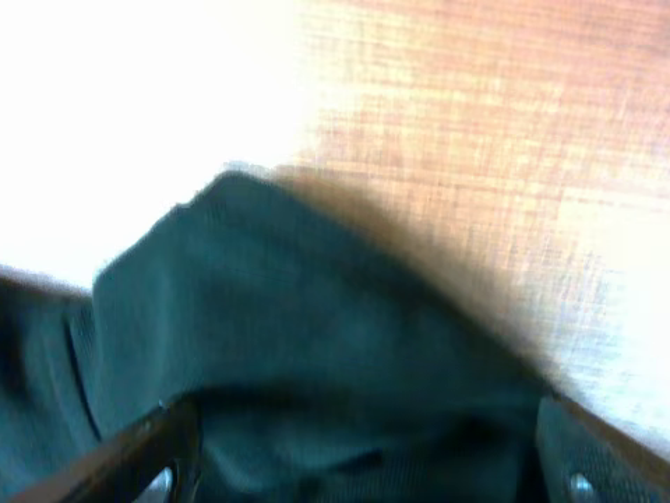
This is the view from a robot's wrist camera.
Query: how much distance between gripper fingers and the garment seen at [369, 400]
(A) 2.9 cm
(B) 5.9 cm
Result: (A) 2.9 cm
